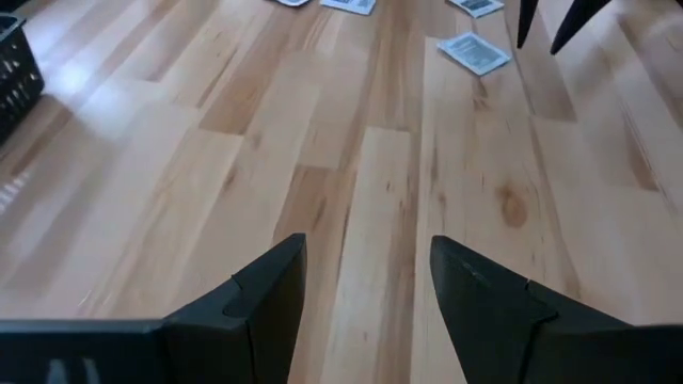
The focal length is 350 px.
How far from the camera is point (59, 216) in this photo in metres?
0.214

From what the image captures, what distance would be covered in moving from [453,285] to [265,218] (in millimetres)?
154

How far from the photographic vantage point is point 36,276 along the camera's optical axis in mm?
191

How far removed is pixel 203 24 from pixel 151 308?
0.948ft

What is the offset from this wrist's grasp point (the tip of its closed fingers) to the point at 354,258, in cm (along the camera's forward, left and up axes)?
(10.0, 0.3, -1.9)

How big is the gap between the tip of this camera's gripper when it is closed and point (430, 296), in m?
0.104

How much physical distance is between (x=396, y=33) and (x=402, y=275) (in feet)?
0.866

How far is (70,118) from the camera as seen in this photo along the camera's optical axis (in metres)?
0.262

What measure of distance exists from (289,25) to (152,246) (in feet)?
0.858

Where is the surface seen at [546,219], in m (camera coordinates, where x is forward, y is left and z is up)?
(0.233, -0.138, -0.016)

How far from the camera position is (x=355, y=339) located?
0.182 m

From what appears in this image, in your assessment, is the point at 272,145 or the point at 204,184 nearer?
the point at 204,184

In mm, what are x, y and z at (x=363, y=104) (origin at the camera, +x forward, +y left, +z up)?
(290, -17, 77)

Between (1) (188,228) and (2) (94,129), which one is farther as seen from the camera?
(2) (94,129)

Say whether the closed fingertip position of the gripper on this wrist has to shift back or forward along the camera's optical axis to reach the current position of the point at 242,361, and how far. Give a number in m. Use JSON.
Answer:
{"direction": "back", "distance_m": 0.056}

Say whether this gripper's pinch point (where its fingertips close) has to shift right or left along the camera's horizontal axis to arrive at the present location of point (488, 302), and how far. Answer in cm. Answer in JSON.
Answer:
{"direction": "right", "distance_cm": 2.1}

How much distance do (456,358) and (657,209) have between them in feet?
0.629

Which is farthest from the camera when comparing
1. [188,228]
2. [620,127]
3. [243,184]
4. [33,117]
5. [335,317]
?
[620,127]

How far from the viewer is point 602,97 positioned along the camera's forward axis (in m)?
0.314

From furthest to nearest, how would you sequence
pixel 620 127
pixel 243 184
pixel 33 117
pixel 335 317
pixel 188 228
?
pixel 620 127
pixel 33 117
pixel 243 184
pixel 188 228
pixel 335 317

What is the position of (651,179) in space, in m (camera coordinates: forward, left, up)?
(0.259, -0.233, 0.012)

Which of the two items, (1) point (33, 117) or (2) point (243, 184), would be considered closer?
(2) point (243, 184)

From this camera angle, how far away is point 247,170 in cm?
24.3

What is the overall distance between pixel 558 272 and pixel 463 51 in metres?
0.234

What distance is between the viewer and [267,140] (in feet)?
0.855

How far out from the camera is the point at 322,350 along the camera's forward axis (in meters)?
0.178

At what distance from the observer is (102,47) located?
12.45 inches
